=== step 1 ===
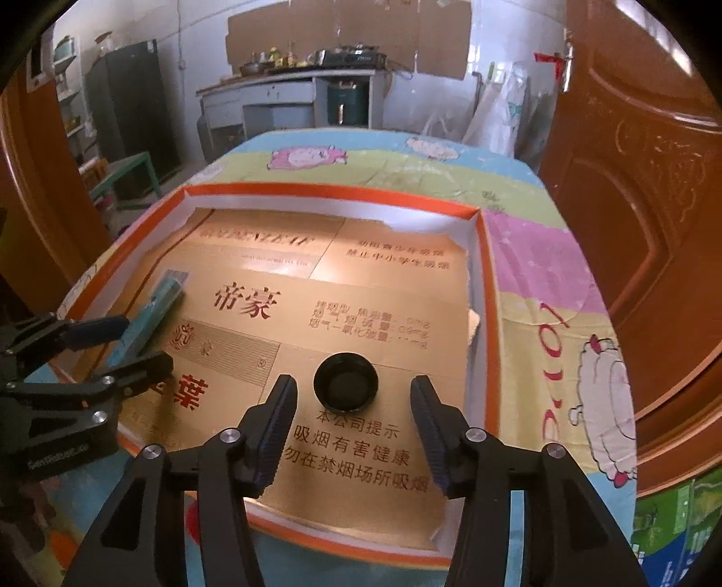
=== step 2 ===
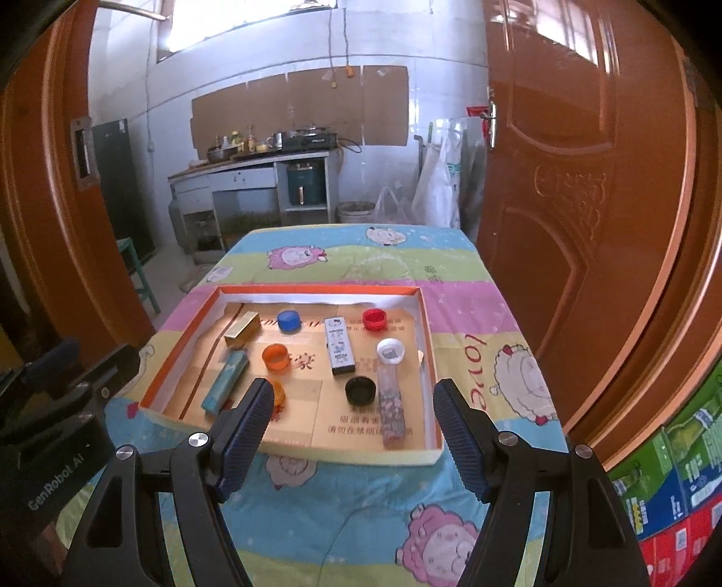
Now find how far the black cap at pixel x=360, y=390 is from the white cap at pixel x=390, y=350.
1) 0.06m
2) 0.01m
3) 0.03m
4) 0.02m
1) 0.06m
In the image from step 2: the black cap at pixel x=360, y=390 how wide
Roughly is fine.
0.03m
